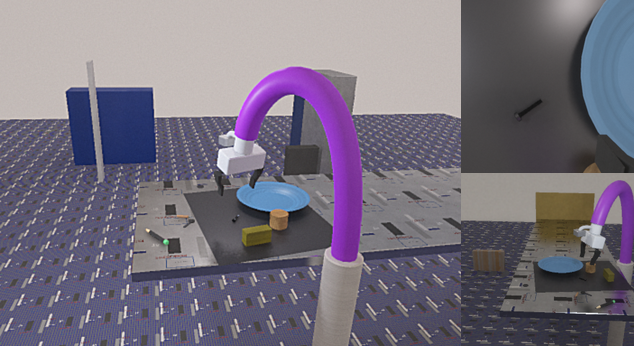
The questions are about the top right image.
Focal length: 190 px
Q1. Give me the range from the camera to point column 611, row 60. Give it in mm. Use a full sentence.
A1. From where the picture was taken, point column 611, row 60 is about 222 mm away.

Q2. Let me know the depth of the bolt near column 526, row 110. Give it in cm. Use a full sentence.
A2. Measured from the camera, the bolt near column 526, row 110 is 21.0 cm away.

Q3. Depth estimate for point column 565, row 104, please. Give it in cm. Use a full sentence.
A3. In camera coordinates, point column 565, row 104 has a depth of 22.4 cm.

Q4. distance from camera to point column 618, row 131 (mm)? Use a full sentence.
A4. The z-distance from the camera to point column 618, row 131 is 216 mm.

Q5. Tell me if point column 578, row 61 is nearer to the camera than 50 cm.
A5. Yes

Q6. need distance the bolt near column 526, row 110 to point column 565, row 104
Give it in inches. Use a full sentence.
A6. The actual distance between the bolt near column 526, row 110 and point column 565, row 104 is close to 1.8 in.

